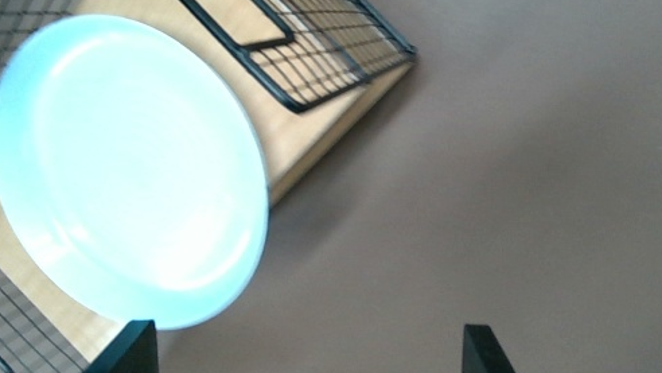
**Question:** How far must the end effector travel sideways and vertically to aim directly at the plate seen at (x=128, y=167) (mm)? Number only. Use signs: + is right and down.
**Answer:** [-123, -29]

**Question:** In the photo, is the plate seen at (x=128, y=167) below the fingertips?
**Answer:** no

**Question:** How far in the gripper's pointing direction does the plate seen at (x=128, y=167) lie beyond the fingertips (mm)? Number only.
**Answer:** 159

